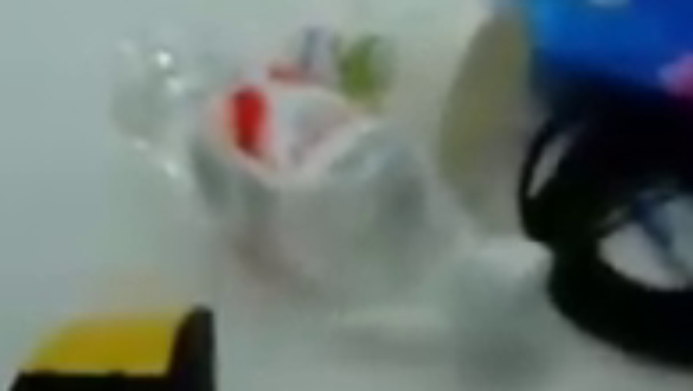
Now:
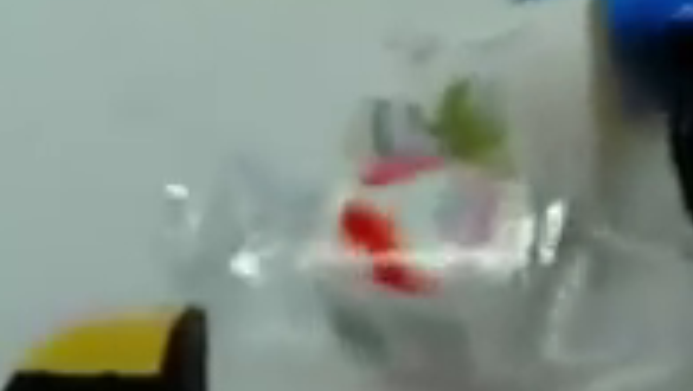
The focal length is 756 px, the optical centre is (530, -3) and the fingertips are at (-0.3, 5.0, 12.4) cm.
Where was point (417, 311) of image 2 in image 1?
[255, 181]
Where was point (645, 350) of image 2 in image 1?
[421, 297]
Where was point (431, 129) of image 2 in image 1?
[341, 63]
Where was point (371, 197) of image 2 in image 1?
[264, 86]
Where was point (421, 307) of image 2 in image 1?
[258, 180]
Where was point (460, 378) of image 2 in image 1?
[266, 249]
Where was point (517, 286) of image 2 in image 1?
[328, 196]
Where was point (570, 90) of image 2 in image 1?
[441, 71]
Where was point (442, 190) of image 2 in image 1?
[310, 101]
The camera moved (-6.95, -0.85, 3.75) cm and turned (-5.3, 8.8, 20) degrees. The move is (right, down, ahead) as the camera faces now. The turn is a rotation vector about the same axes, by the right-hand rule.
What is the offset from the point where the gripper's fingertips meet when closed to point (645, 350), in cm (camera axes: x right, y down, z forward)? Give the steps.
Match in image 1: (421, 297)
Lens distortion: large, but it has little effect on this depth
Without the rotation = (421, 297) rotated by (5.3, -8.8, -20) degrees = (405, 264)
Shift in x = 405 - 645 = -240 px
Pixels from centre = 405 - 530 = -125 px
Depth = (focal length · move right - pixels from centre · move ahead) / shift = (756 · (-6.95) - (-125) · 3.75) / (-240) = (-5254.2 - (-468.75)) / (-240) = -4785.45 / (-240) = 19.9 cm
Right of the camera ≈ 3.3 cm
Down from the camera ≈ 10.2 cm
Offset = (right, down, depth) - fingertips = (3.3, 10.2, 19.9) - (-0.3, 5.0, 12.4) = (3.6, 5.2, 7.5) cm
Between the fingers? no
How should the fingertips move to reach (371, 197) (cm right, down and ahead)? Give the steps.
Match in image 1: (264, 86)
Lens distortion: small
Without the rotation = (264, 86) rotated by (5.3, -8.8, -20) degrees = (170, 131)
Shift in x = 170 - 371 = -201 px
Pixels from centre = 170 - 530 = -360 px
Depth = (focal length · move right - pixels from centre · move ahead) / shift = (756 · (-6.95) - (-360) · 3.75) / (-201) = (-5254.2 - (-1350)) / (-201) = -3904.2 / (-201) = 19.4 cm
Right of the camera ≈ -4.3 cm
Down from the camera ≈ 5.4 cm
Offset = (right, down, depth) - fingertips = (-4.3, 5.4, 19.4) - (-0.3, 5.0, 12.4) = (-4.0, 0.4, 7.0) cm
Between the fingers? no
